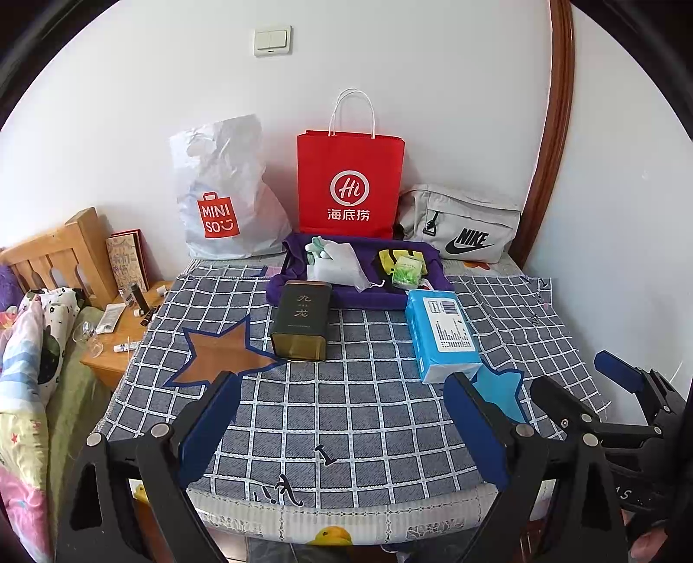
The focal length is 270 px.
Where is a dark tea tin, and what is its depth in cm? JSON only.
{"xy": [300, 320], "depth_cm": 38.0}
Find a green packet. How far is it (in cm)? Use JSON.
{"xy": [407, 273], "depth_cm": 52.5}
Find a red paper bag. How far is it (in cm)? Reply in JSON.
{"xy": [348, 184], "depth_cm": 54.3}
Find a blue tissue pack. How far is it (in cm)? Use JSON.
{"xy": [442, 333], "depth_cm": 38.2}
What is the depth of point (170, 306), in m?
0.453
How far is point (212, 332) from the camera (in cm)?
42.3
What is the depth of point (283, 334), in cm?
36.3
